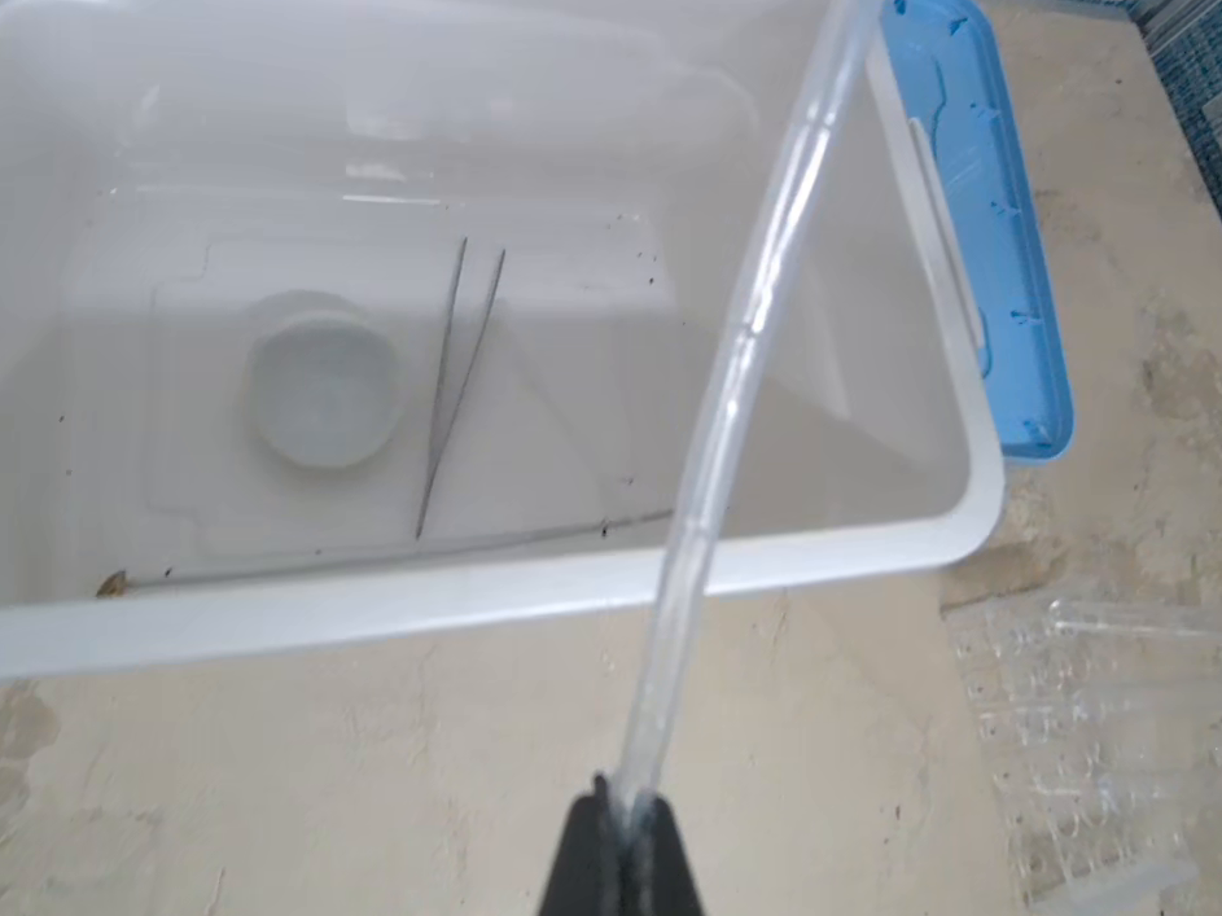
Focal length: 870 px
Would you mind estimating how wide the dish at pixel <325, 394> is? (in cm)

6.2

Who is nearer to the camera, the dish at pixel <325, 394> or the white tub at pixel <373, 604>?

white tub

